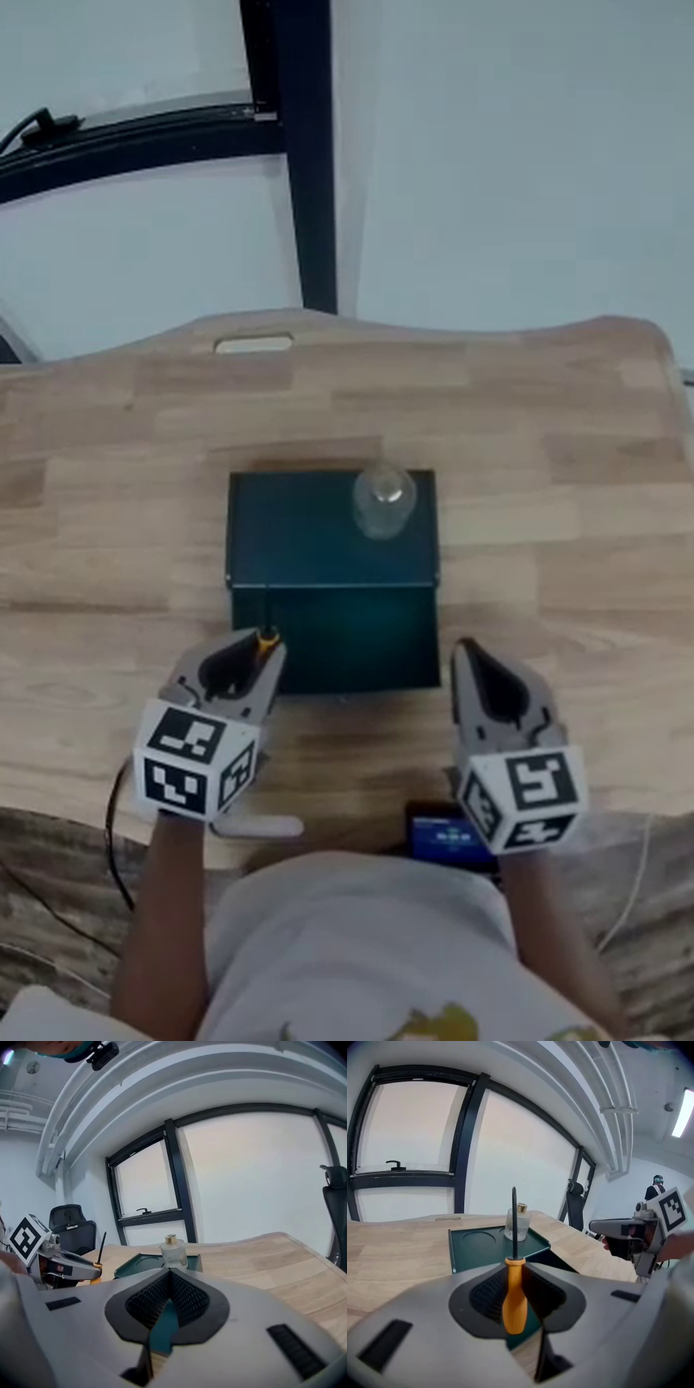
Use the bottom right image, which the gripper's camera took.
Question: how far past the screwdriver seen at x=514, y=1302 is the bottle seen at x=520, y=1222, depth-wise
(A) 15.5cm (B) 40.2cm (C) 25.0cm
Answer: A

Question: Along the viewing direction, how far away is pixel x=493, y=1160?
(A) 167.9cm (B) 77.6cm (C) 114.2cm (D) 52.8cm
Answer: B

Question: How far off is pixel x=446, y=1223 from whoever took this picture?
(A) 36.6cm (B) 121.6cm (C) 221.5cm (D) 66.7cm
Answer: A

